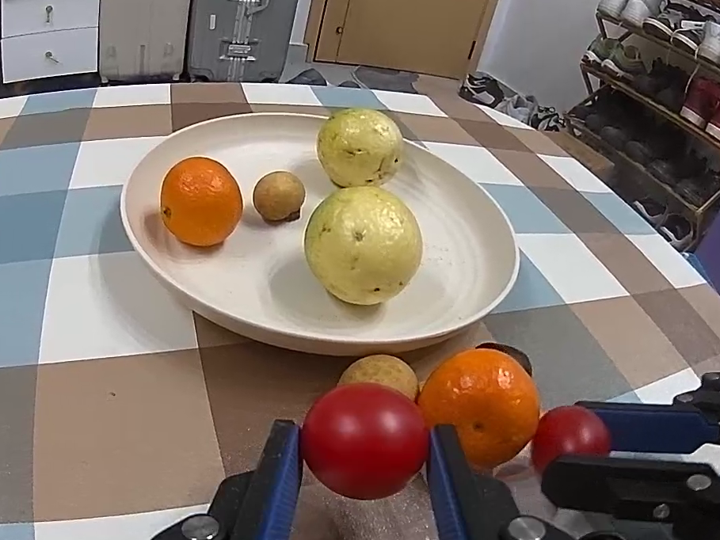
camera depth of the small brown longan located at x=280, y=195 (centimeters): 25.2
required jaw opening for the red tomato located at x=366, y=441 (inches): 1.1
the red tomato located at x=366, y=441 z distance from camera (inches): 3.8
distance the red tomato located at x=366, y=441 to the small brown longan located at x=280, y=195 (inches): 7.2
